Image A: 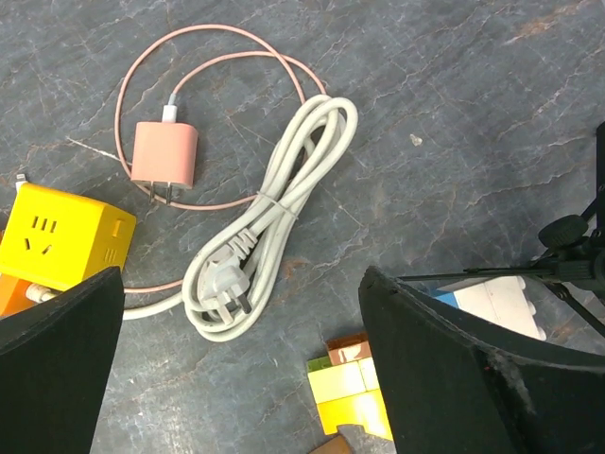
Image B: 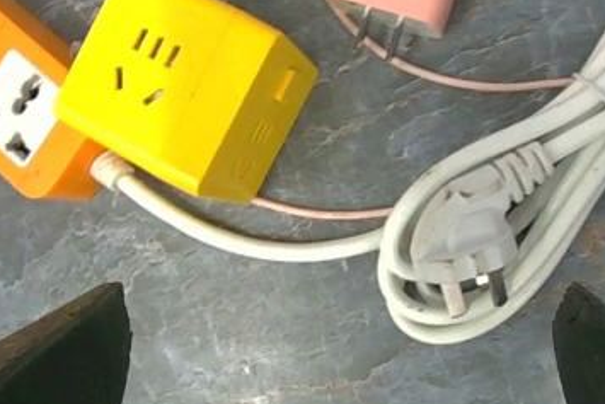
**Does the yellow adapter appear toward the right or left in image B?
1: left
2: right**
1

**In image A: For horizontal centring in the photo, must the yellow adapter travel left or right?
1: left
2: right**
2

